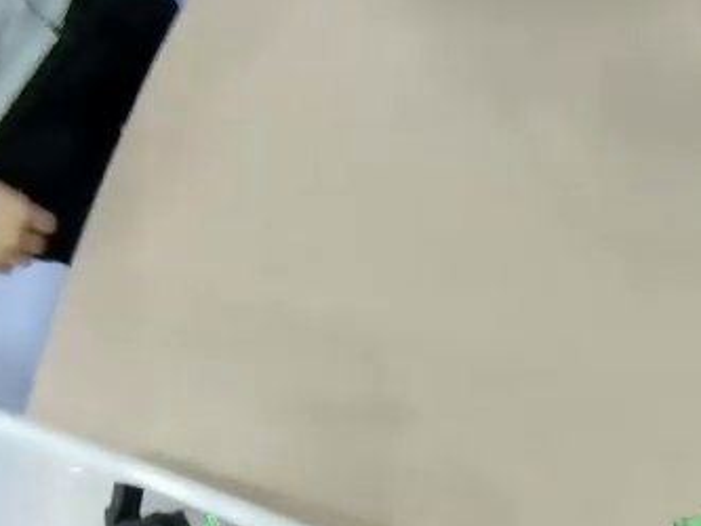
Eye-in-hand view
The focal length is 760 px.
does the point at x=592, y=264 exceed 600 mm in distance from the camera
no
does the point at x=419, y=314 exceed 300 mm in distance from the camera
yes
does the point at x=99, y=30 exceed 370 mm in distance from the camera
yes
